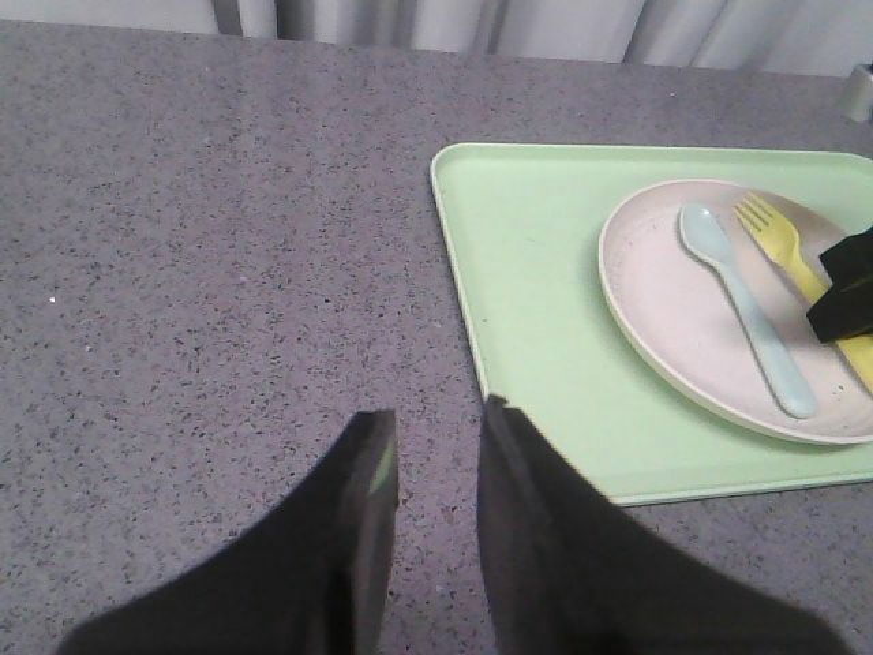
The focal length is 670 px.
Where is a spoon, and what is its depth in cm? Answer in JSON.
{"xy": [704, 238], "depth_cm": 43.8}
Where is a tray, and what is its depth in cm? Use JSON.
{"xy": [525, 210], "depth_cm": 44.8}
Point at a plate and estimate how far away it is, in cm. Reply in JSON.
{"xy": [669, 300], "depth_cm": 41.0}
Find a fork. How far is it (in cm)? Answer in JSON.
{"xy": [768, 225], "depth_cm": 45.0}
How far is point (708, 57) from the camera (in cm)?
62.3
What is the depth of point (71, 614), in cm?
25.7
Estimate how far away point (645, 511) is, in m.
0.323
